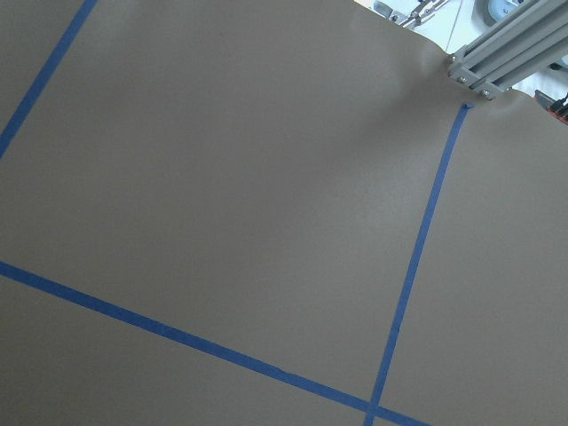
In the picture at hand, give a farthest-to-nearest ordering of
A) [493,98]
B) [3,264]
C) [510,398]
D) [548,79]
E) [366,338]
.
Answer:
[548,79], [493,98], [510,398], [366,338], [3,264]

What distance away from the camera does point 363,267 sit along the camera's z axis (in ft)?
1.37

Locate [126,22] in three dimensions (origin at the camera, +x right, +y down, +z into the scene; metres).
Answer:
(-0.151, -0.184, 0.394)

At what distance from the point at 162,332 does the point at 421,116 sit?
13.86 inches

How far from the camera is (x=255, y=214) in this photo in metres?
0.40

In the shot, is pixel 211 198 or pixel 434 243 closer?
pixel 211 198

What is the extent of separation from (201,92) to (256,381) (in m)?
0.28

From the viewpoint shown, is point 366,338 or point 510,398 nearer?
point 366,338

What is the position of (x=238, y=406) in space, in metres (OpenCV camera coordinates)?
(-0.041, 0.169, 0.365)

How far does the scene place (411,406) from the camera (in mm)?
407

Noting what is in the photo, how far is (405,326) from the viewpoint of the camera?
420 millimetres

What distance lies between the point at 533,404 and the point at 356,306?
23.2cm

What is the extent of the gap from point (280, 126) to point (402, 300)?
0.22 metres

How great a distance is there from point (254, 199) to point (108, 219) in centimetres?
13.2

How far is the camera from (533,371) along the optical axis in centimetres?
45.1

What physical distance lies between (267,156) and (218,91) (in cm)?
8.0

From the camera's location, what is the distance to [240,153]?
0.40 metres

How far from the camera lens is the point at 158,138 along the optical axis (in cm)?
38.5

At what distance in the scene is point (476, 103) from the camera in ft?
1.59

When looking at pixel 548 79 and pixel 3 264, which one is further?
pixel 548 79

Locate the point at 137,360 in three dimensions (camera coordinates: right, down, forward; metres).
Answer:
(-0.125, 0.123, 0.350)

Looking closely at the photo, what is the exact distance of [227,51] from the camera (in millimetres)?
417

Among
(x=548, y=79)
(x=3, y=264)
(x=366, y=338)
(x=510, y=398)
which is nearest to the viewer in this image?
(x=3, y=264)
